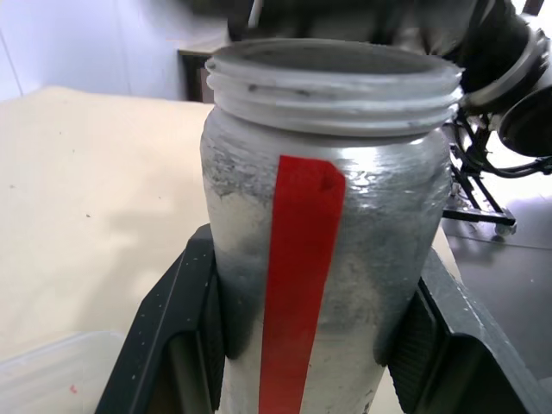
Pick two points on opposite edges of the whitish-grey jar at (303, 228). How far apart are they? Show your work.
True size ≈ 4.1 cm
Edges: (210, 221), (433, 238)
Size in the image = √((433 − 210)² + (238 − 221)²) = 224 px
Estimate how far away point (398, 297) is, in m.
0.063
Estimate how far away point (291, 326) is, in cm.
6.2
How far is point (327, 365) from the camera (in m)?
0.067
